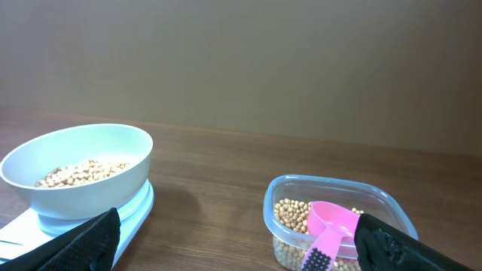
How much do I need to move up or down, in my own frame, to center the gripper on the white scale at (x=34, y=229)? Down by 6.1 inches.
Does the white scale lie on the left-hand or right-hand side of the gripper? Left.
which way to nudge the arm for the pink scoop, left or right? Right.
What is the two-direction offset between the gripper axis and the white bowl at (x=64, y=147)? Left by 10.3 inches, down by 3.8 inches.
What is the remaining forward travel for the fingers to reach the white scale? 5.7 inches.
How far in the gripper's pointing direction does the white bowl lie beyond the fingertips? 9.7 inches.
